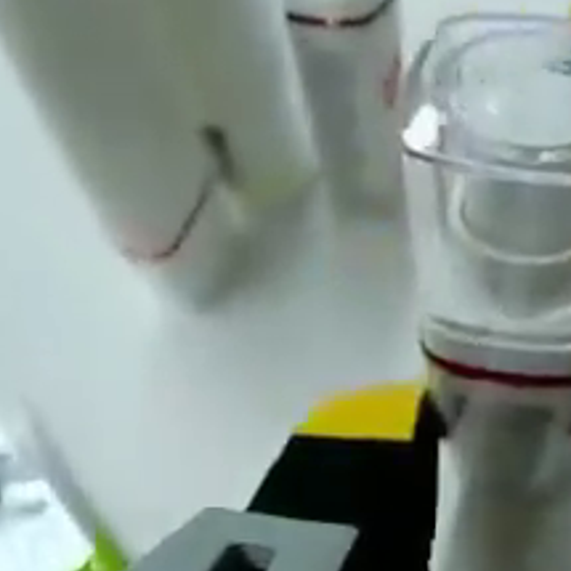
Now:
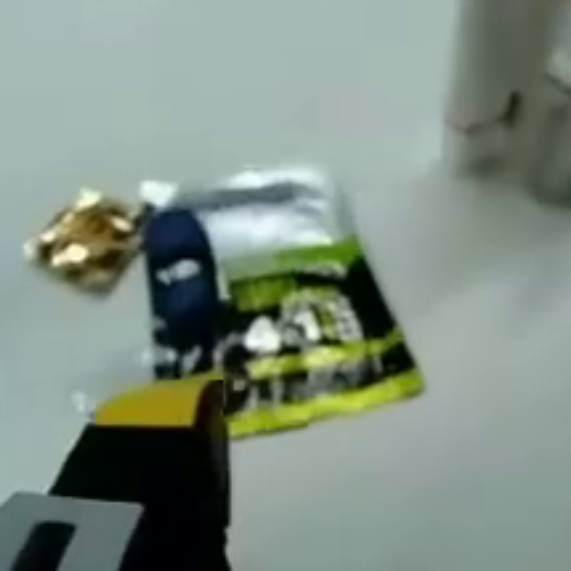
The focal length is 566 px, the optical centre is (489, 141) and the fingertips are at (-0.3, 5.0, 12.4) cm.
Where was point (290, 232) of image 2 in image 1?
[29, 561]
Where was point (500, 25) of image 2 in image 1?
[100, 44]
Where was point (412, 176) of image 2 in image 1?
[143, 351]
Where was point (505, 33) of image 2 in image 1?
[121, 49]
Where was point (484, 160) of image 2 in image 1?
[231, 253]
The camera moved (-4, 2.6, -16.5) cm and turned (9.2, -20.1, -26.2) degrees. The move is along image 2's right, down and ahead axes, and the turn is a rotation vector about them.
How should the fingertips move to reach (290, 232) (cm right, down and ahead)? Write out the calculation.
In image 1: (29, 561)
Lens distortion: too large to triangulate
Depth by eye ≈ 28.2 cm
Right of the camera ≈ -10.5 cm
Down from the camera ≈ 4.8 cm
From the fingertips = (right, down, depth) - fingertips = (-10.5, 4.8, 28.2) - (-0.3, 5.0, 12.4) = (-10.2, -0.2, 15.8) cm
Would closing now pinch that exact spot? no
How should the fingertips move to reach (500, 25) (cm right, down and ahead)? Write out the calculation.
In image 1: (100, 44)
Lens distortion: too large to triangulate
Depth by eye ≈ 29.4 cm
Right of the camera = (x - centre x) * depth / focal length = (500 - 489) * 29.4 / 566 = 0.6 cm
Down from the camera = (y - centre y) * depth / focal length = (25 - 141) * 29.4 / 566 = -6.0 cm
From the fingertips = (right, down, depth) - fingertips = (0.6, -6.0, 29.4) - (-0.3, 5.0, 12.4) = (0.9, -11.0, 17.0) cm
Would closing now pinch that exact spot? no
